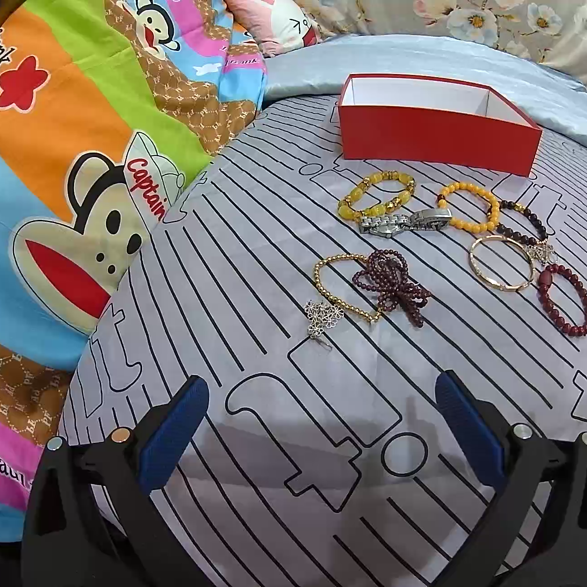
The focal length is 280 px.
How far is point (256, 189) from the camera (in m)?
0.273
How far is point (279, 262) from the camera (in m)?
0.215
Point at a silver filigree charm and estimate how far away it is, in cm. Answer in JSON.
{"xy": [323, 314], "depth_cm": 18.4}
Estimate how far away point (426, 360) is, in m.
0.156
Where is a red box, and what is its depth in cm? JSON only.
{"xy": [390, 115], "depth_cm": 22.8}
